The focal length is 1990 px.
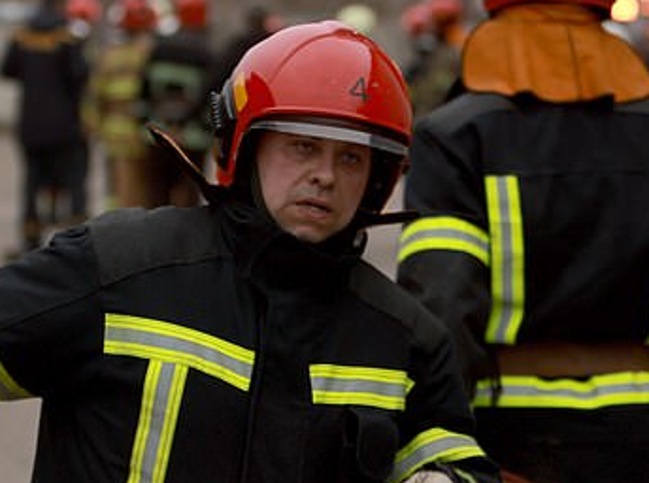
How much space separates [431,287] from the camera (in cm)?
393

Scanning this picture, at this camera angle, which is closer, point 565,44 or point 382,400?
point 382,400

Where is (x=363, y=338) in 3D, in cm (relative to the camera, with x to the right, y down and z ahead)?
(6, 16, 320)

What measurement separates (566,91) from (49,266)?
1355 millimetres

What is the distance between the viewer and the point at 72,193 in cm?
1492

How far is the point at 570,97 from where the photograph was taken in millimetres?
4079

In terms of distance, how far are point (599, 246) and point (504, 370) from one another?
1.04 ft

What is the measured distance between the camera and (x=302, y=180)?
320 centimetres

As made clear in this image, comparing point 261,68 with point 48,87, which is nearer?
point 261,68

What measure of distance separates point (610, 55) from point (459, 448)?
3.90 feet

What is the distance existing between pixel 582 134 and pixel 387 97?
903 mm

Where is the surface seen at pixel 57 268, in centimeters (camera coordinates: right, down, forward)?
(-42, 4, 316)

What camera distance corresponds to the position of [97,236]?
10.5 ft

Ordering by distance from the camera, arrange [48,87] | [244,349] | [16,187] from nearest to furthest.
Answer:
[244,349] < [48,87] < [16,187]

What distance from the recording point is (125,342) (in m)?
3.14

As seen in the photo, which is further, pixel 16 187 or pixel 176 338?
pixel 16 187

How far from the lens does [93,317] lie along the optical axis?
3.14 meters

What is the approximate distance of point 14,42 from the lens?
14.9 metres

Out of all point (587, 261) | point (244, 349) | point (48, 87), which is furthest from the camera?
point (48, 87)

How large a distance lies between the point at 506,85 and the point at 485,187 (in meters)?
0.23

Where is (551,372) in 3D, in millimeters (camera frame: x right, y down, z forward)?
(460, 265, 4034)

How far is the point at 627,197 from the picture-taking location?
13.2 feet

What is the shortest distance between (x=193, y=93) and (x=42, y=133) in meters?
1.88
